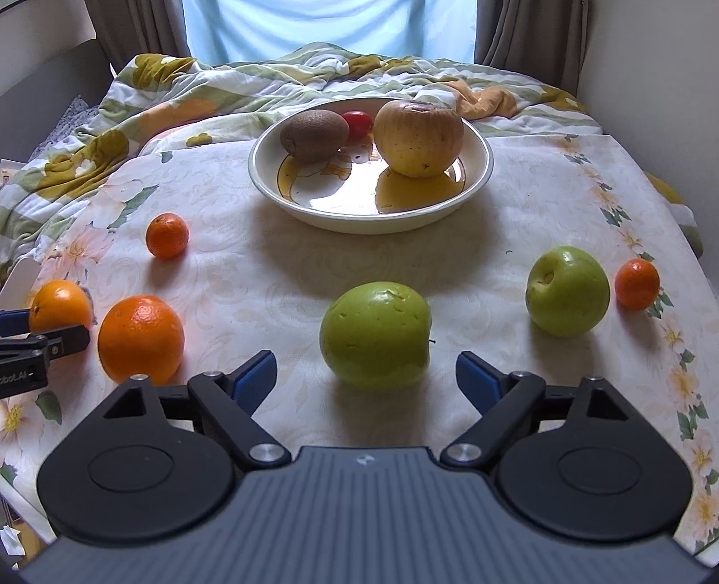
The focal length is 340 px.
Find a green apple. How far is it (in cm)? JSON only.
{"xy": [375, 329], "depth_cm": 14.0}
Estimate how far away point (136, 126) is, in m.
0.709
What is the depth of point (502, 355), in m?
0.175
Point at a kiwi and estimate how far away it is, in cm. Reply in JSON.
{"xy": [310, 136], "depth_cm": 26.3}
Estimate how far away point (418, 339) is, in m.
0.140
